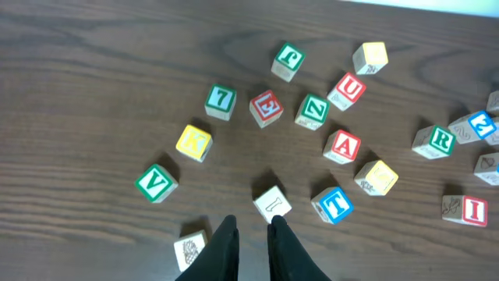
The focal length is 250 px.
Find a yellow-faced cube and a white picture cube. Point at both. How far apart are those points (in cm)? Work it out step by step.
Yellow-faced cube: at (195, 143), depth ≈ 28.1 cm
White picture cube: at (273, 205), depth ≈ 27.4 cm
Difference across the image ≈ 10.9 cm
Depth difference = 28.1 − 27.4 = 0.7 cm
Total distance = √(difference across the image² + depth difference²) = √(10.9² + 0.7²) = 10.9 cm
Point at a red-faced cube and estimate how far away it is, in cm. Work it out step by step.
Position in the image: (348, 89)
Edge pixels: (337, 83), (355, 100)
Size in pixels = √((355 − 337)² + (100 − 83)²) = 25 px
Physical size ≈ 3.0 cm
Distance = focal length × physical size / size in pixels = 250 × 3.0 / 25 = 30.0 cm
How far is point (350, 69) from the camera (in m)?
0.35
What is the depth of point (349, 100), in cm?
30.9
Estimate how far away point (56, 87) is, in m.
0.31
